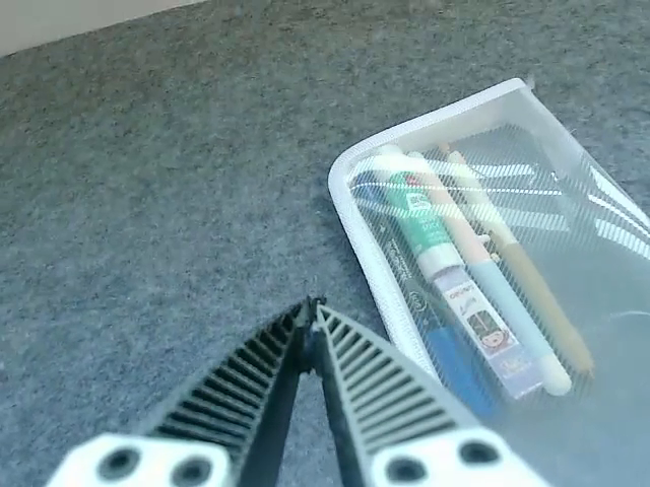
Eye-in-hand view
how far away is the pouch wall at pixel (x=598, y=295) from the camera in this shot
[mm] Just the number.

209

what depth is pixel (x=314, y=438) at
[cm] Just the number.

20

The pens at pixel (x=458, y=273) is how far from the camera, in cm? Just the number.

23

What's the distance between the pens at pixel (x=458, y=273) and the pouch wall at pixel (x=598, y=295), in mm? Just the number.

61

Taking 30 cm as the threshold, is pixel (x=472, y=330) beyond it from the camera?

No

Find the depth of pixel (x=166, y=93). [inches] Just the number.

14

